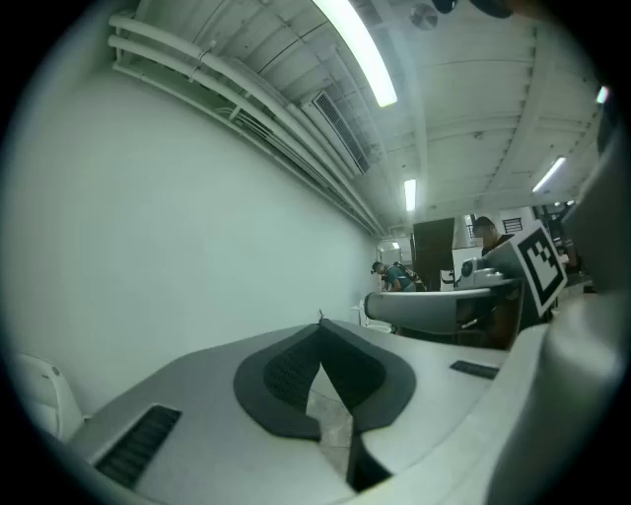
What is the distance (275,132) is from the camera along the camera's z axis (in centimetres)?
110.1

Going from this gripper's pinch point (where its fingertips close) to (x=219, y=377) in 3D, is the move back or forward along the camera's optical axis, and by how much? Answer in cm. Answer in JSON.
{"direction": "back", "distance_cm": 6.6}

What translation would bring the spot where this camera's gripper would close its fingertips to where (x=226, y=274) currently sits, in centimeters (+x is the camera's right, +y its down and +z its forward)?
(-65.4, 11.1, 85.7)

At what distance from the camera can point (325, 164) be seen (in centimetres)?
159.6

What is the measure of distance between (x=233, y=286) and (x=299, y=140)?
1459mm

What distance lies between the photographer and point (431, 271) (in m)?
2.488

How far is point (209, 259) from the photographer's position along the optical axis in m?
0.883

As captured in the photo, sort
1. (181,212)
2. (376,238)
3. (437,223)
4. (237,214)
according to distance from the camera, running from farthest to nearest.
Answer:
(376,238)
(437,223)
(237,214)
(181,212)

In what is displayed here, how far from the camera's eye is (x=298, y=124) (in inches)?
42.97

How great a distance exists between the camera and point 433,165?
162.1 centimetres

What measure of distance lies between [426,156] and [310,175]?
147.4 centimetres

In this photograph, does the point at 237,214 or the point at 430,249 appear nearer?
the point at 237,214

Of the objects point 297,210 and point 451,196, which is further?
point 451,196

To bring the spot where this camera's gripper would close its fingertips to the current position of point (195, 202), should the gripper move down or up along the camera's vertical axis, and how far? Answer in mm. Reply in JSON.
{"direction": "up", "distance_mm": 387}

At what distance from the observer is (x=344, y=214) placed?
266.1cm

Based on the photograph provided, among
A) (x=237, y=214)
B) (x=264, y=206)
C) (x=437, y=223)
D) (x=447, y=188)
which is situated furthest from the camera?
(x=437, y=223)

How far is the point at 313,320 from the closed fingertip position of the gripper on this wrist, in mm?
1735

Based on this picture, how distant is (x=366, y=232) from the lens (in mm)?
3600

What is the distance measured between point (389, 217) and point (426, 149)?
2117 mm

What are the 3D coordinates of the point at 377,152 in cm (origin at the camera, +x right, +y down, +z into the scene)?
(79.3, -130.0, 164.8)

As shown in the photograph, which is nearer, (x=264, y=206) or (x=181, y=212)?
(x=181, y=212)

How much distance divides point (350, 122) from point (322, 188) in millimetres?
948

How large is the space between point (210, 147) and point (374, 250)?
4.134 m

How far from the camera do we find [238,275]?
104.1 centimetres

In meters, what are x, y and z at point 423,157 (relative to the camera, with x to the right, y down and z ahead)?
(1.290, -1.141, 1.381)

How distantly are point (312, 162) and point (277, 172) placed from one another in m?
0.389

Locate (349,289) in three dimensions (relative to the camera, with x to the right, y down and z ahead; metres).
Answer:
(0.588, 0.668, 2.548)
